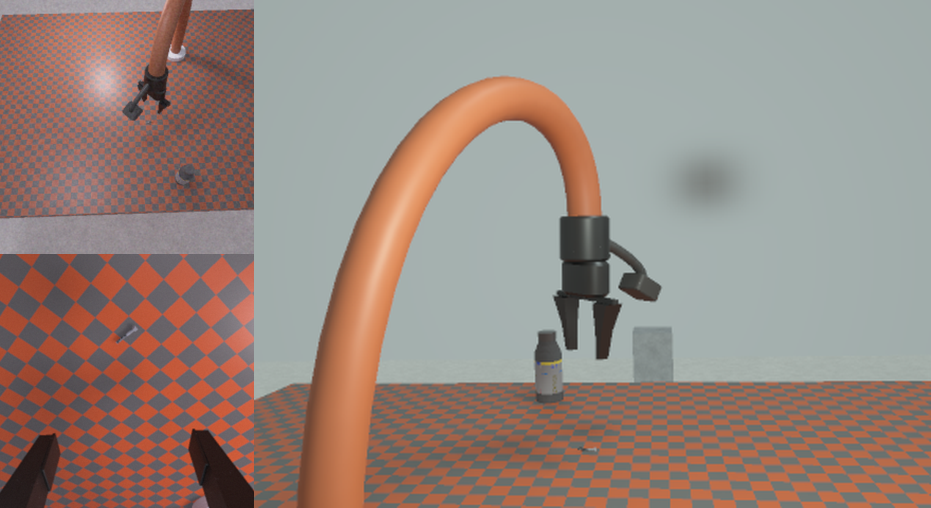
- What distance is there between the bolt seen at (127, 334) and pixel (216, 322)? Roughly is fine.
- 8 centimetres.
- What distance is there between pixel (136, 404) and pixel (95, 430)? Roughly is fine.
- 7 centimetres.
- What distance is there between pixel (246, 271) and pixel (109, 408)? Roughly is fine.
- 19 centimetres.
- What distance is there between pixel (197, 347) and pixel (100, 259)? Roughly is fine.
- 12 centimetres.
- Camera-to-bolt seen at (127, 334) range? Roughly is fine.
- 19 centimetres.
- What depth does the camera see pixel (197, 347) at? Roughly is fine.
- 21 centimetres.
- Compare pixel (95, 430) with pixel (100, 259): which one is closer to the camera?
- Pixel (100, 259).
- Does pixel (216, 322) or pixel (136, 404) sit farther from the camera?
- Pixel (136, 404).
